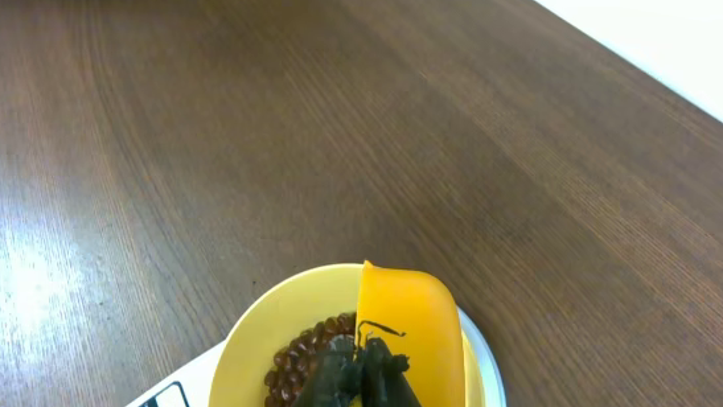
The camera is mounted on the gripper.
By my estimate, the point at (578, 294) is 272 mm from the camera.
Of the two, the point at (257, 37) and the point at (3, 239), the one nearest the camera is the point at (3, 239).
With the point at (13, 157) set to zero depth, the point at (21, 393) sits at -117 mm.
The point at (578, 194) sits 308 mm from the camera.
